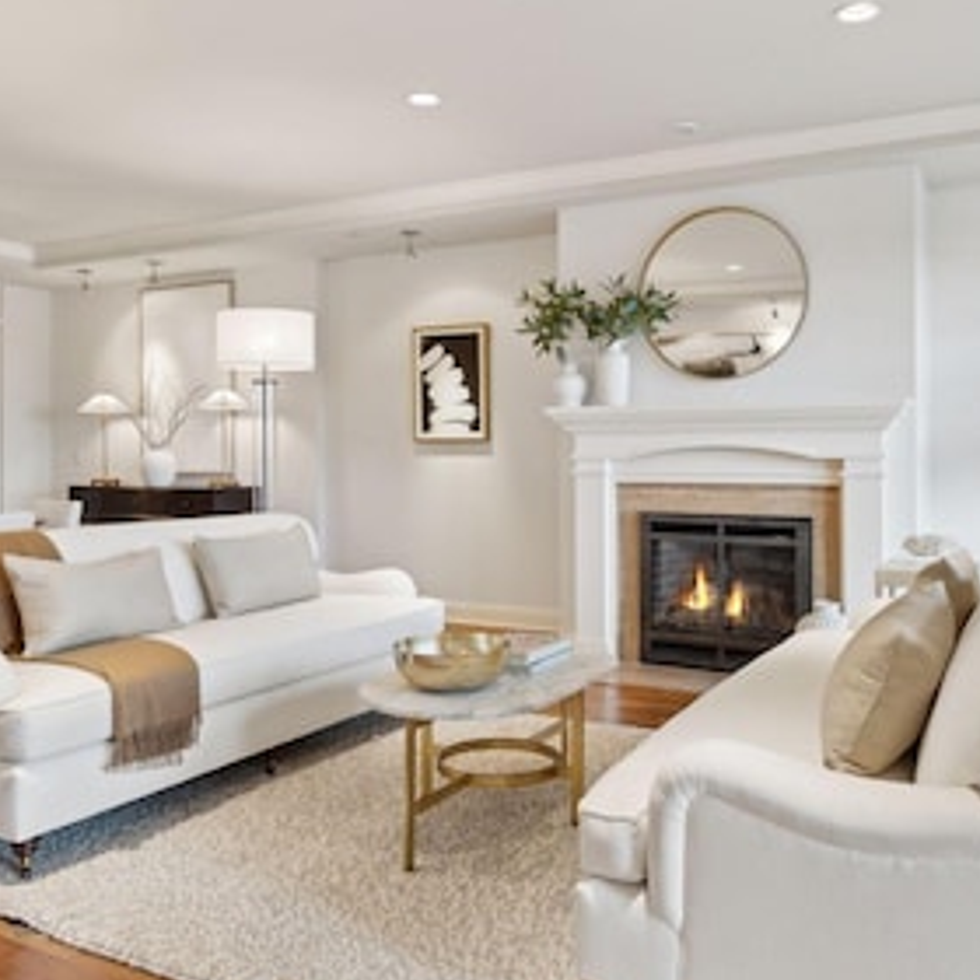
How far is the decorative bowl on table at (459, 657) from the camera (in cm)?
289.6
